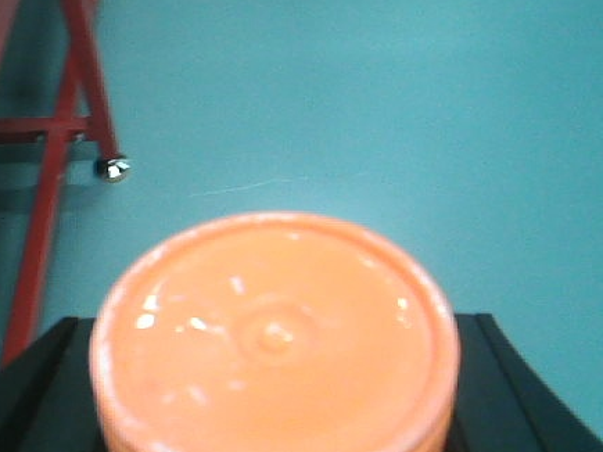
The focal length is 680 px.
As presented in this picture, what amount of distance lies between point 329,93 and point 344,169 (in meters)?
0.242

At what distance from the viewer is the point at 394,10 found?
1871 millimetres

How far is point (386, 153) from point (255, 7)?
24.52 inches

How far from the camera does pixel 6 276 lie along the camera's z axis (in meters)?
1.378

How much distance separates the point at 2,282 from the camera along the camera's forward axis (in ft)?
4.503

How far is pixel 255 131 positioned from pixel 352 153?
9.11 inches

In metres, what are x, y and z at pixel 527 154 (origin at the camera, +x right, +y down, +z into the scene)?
(0.503, -0.161, 1.553)

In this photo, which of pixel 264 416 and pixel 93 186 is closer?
pixel 264 416

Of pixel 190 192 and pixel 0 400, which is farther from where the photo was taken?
pixel 190 192

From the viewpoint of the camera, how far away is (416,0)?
74.81 inches

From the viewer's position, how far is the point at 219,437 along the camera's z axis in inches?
3.65

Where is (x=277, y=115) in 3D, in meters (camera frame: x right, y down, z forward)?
(-0.055, -0.260, 1.599)

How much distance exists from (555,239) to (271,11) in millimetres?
957

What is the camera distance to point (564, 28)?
1.871m

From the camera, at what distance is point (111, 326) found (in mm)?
106

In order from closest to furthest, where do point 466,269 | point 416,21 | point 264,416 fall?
point 264,416
point 466,269
point 416,21

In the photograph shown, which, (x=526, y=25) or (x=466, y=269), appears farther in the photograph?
(x=526, y=25)

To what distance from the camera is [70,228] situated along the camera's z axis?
4.717 feet

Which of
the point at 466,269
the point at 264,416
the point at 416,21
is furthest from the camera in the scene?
the point at 416,21

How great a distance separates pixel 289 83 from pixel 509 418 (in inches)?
63.36

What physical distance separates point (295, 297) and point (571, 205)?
4.825 feet

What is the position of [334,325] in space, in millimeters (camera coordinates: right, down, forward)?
(5, 15, 106)

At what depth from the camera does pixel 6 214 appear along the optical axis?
142.8cm
